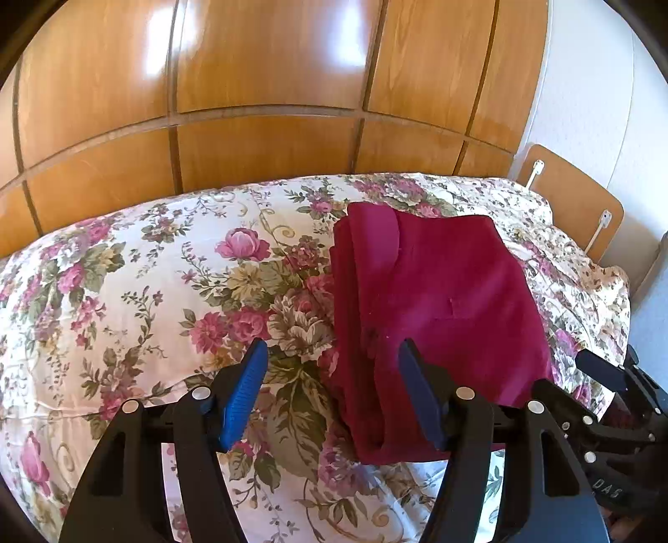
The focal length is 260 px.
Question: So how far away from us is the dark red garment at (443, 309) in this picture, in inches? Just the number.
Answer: 7.0

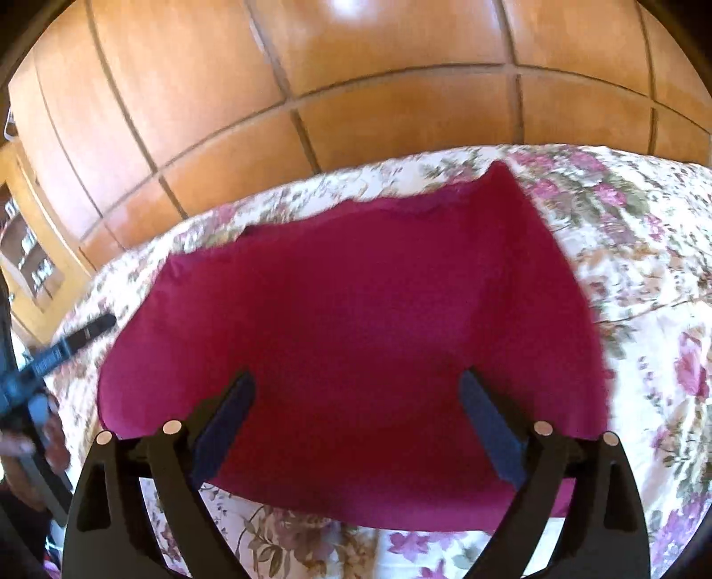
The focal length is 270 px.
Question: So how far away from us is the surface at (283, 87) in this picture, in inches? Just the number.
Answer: 14.2

